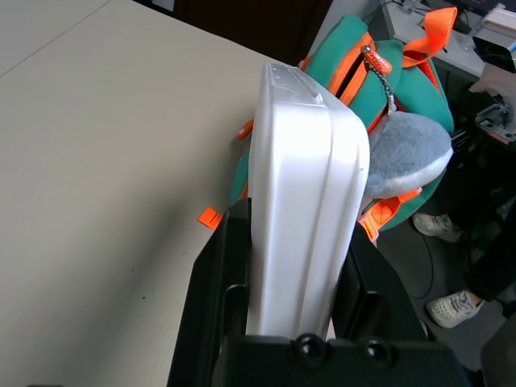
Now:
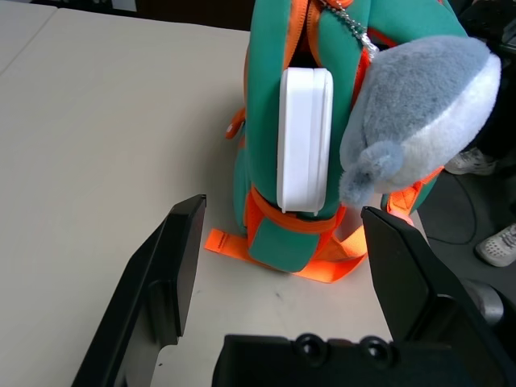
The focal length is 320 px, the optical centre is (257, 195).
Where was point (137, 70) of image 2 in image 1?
[173, 66]
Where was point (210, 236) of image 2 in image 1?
[205, 212]
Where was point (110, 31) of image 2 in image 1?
[157, 28]
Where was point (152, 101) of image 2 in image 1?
[181, 95]
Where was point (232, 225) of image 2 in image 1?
[224, 208]
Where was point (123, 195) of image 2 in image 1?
[141, 162]
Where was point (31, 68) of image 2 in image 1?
[84, 40]
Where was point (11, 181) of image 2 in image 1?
[51, 127]
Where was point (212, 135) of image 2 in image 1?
[224, 134]
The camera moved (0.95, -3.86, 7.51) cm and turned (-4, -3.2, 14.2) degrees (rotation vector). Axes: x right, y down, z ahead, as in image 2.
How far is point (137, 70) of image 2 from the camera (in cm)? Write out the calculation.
In image 1: (173, 66)
Lens distortion: small
Corrected for the turn = (173, 66) rotated by (4, 3.2, -14.2) degrees = (158, 65)
Parallax in x = 158 - 137 = 21 px
Pixels from centre = 158 - 257 = -99 px
Depth = (focal length * move right - pixels from centre * move ahead) / parallax = (320 * 0.95 - (-99) * 7.51) / 21 = (304 - (-743.49)) / 21 = 1047.49 / 21 = 49.9 cm
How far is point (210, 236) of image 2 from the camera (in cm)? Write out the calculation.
In image 1: (205, 212)
Lens distortion: small
Corrected for the turn = (205, 212) rotated by (4, 3.2, -14.2) degrees = (226, 200)
Parallax in y = 200 - 236 = -36 px
Pixels from centre = 200 - 195 = 5 px
Depth = (focal length * move down - pixels from centre * move ahead) / parallax = (320 * (-3.86) - 5 * 7.51) / (-36) = (-1235.2 - 37.55) / (-36) = -1272.75 / (-36) = 35.4 cm
